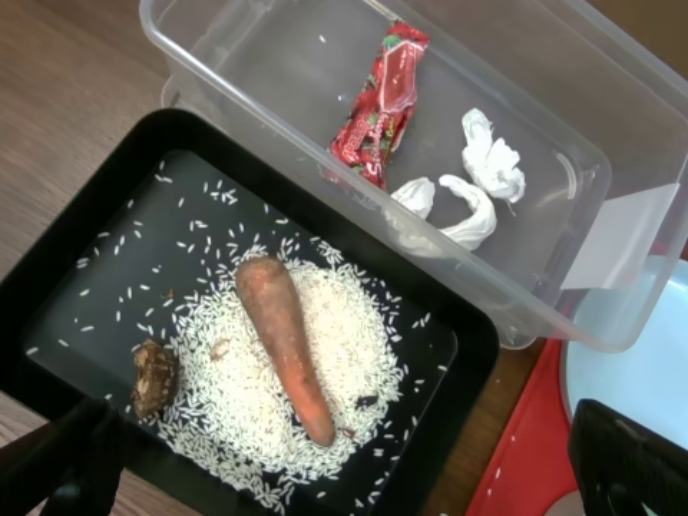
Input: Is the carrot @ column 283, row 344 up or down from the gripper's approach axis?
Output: Down.
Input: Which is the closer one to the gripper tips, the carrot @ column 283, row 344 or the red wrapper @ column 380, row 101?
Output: The carrot.
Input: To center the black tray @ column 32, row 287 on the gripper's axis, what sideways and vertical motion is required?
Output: 187 mm left; 63 mm down.
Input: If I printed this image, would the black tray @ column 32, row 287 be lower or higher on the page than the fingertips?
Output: Higher.
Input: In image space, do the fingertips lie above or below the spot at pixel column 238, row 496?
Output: Above.
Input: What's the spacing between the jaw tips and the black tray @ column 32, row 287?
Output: 259 mm.
